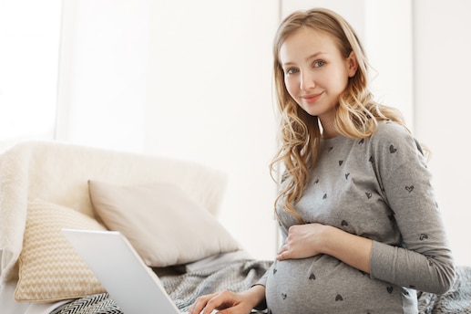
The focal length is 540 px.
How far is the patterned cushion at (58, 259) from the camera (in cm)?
145.7
